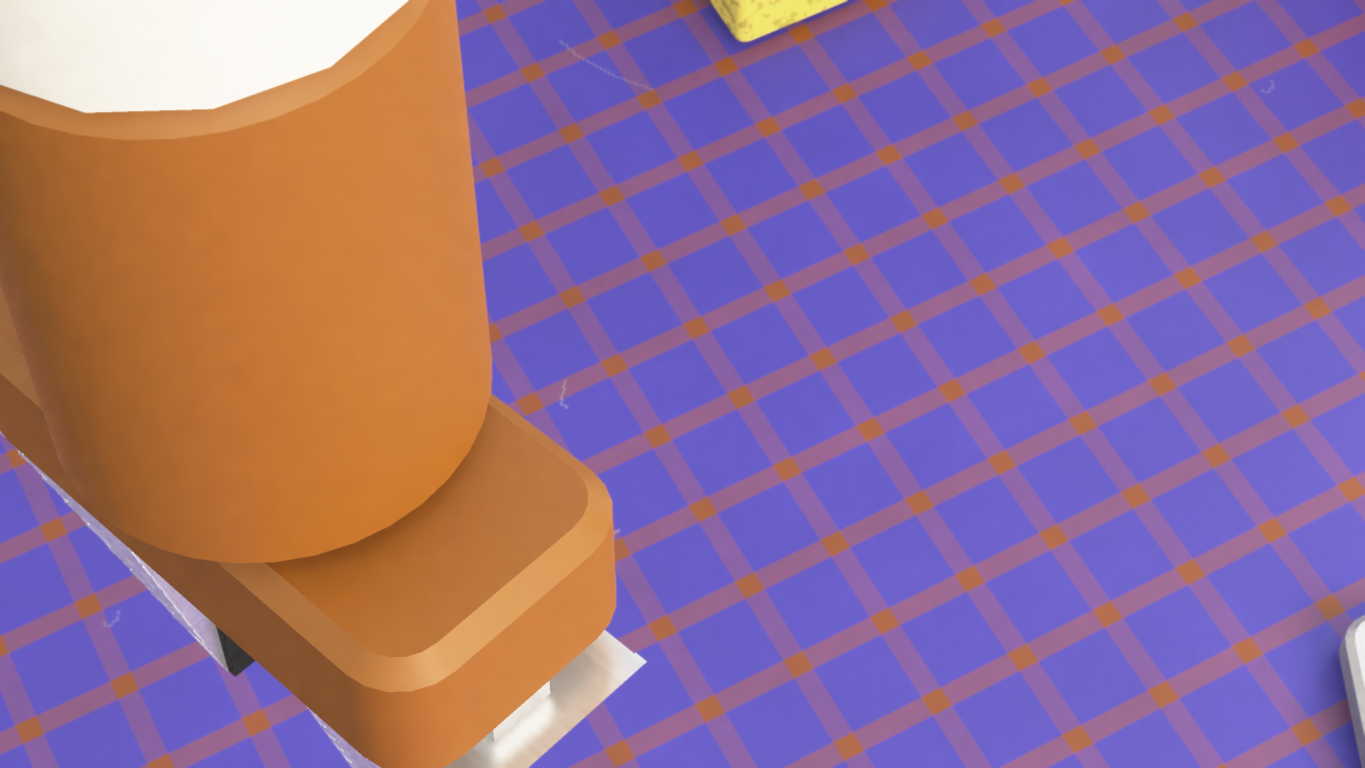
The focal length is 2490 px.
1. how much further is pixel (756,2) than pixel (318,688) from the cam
~432 mm
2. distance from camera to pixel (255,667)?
~653 mm
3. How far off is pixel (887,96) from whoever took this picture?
~748 mm
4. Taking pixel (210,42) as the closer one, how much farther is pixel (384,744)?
~71 mm
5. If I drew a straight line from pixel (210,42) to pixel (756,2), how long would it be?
~517 mm
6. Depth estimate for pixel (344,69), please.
~251 mm
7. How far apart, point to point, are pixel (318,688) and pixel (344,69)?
~94 mm
